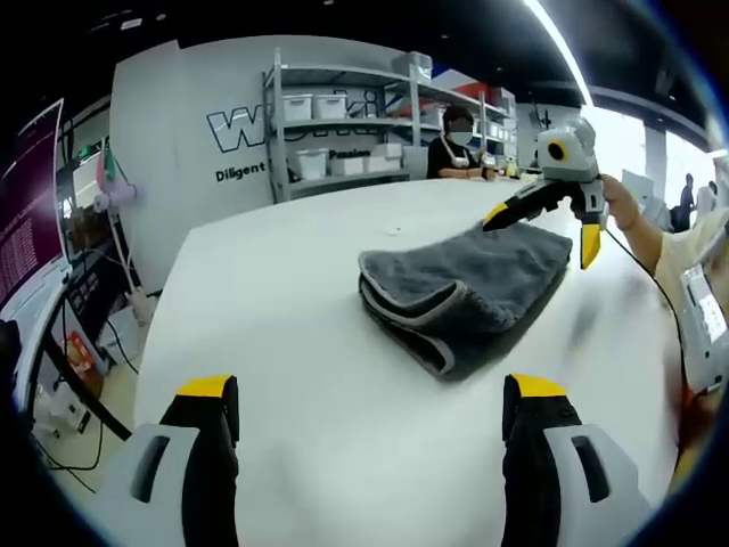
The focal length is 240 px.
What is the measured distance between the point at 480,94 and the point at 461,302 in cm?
400.7

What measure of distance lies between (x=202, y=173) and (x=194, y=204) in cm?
31.4

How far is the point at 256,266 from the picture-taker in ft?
1.26

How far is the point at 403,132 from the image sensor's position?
2845 millimetres

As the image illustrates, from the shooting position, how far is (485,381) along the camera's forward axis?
166mm

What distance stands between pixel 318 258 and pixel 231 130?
93.39 inches

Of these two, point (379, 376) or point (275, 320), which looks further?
point (275, 320)

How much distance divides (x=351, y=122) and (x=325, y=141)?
24.61 inches

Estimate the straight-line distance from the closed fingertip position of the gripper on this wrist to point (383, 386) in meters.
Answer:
0.06

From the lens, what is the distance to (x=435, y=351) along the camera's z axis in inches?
7.65

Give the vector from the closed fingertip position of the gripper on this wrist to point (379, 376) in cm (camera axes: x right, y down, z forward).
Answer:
(1.1, 3.2, 5.9)

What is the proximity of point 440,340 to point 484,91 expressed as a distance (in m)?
5.44

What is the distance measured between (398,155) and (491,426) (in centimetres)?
267.2

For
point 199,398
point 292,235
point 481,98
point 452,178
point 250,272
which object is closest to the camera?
point 199,398

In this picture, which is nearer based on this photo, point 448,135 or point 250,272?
point 250,272

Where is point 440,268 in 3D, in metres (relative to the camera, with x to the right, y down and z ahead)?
(0.086, -0.007, 0.286)

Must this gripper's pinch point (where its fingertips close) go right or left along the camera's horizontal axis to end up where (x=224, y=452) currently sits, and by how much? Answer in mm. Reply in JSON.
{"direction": "left", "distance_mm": 52}

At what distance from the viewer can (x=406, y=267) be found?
27.9cm

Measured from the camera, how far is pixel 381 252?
0.913ft

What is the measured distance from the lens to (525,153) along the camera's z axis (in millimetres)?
4105

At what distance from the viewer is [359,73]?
176.7 cm

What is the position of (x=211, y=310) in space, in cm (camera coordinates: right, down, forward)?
(-21.1, 4.9, 27.1)

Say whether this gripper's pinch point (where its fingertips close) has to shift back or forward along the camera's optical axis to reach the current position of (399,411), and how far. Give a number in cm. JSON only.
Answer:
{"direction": "forward", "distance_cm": 2.8}

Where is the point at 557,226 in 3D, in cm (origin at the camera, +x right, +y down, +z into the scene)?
(53.0, -13.4, 52.0)

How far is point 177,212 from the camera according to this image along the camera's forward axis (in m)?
1.75

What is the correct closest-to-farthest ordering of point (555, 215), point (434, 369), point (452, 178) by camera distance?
point (434, 369) < point (555, 215) < point (452, 178)

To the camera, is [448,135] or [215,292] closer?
[215,292]
